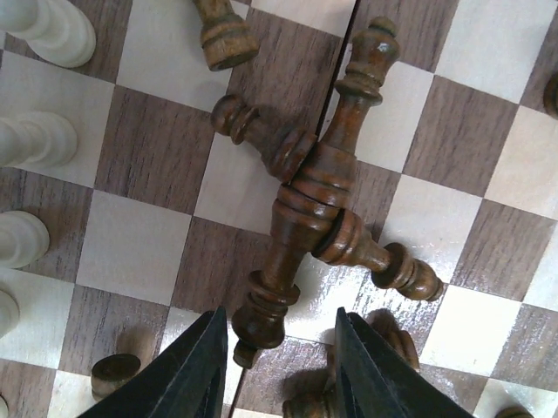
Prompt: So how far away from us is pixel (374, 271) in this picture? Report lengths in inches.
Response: Approx. 4.0 inches.

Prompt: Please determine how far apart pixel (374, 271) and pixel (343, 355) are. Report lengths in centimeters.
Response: Approx. 2.8 centimeters.

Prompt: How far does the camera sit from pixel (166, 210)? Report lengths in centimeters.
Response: Approx. 10.2 centimeters.

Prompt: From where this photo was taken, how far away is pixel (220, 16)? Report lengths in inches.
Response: Approx. 3.3 inches.

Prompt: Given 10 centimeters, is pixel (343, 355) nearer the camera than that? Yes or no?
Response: Yes.

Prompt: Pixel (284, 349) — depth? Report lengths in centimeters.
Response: Approx. 11.4 centimeters.

